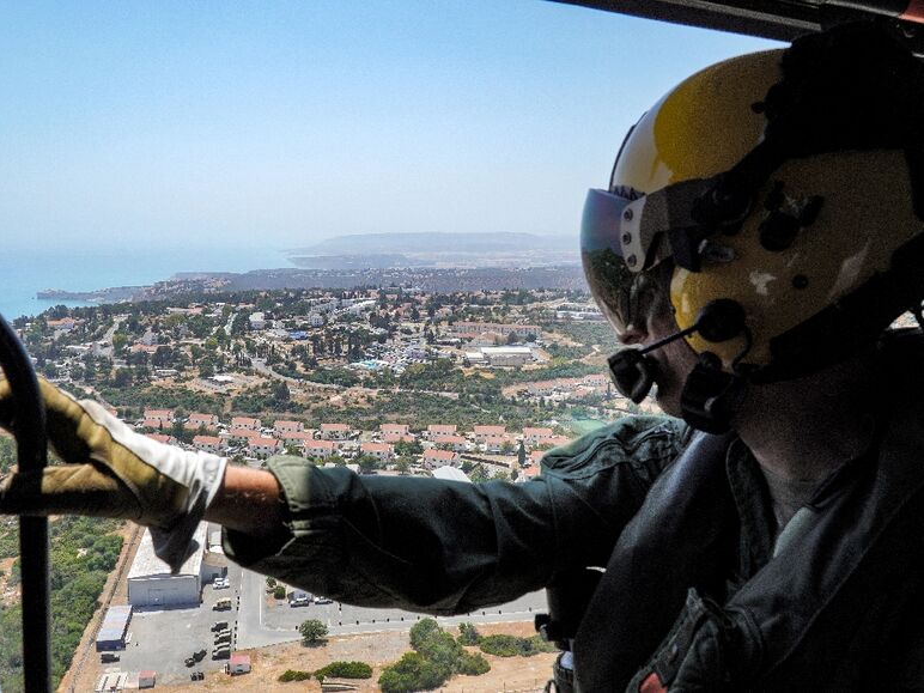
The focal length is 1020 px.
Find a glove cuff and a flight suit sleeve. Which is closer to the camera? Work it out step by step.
Glove cuff: pixel (195, 511), depth: about 86.2 cm
Flight suit sleeve: pixel (460, 524), depth: about 102.4 cm
Depths: 86.2 < 102.4
Closer to the camera: glove cuff
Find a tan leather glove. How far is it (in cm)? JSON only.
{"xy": [91, 464], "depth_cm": 80.8}
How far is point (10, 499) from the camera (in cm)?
75.9
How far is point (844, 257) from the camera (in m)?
0.873
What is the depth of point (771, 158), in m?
0.865
